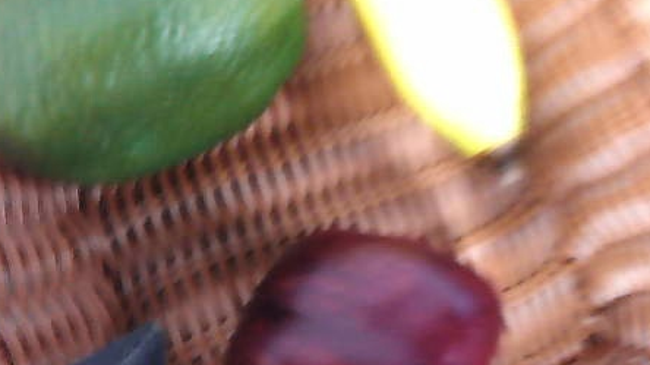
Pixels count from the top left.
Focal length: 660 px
In the camera view, does sliding the green fruit at (136, 52) toward the glossy dark maroon plum mean moving it right or left? Answer: right
Someone behind the camera has a finger on the glossy dark maroon plum. Should I tell them to slide it left or right to reach the green fruit at (136, 52)? Answer: left
